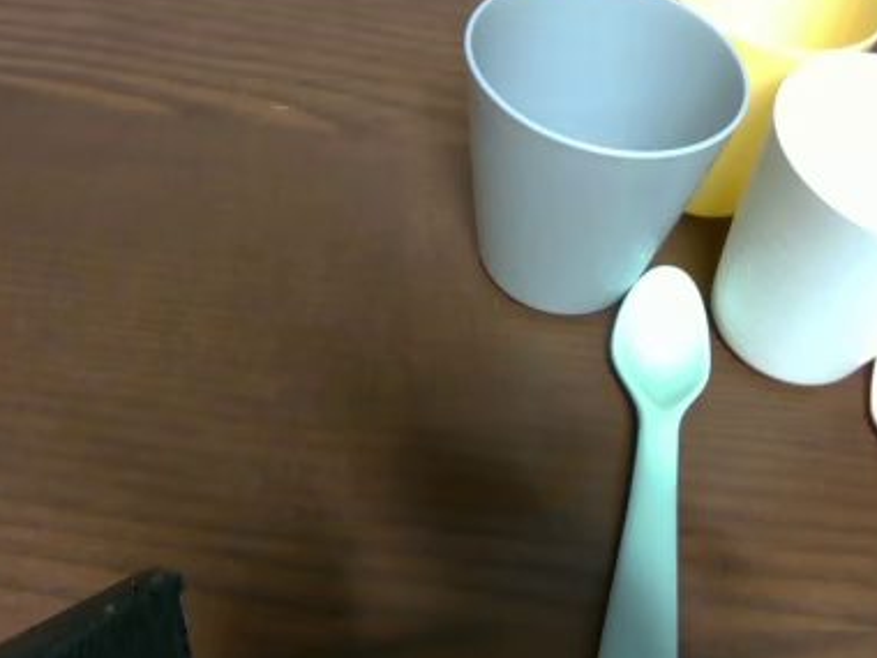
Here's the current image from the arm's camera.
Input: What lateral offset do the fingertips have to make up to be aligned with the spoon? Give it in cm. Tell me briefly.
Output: Taken left-right from the claw, the spoon is located 4.2 cm to the right.
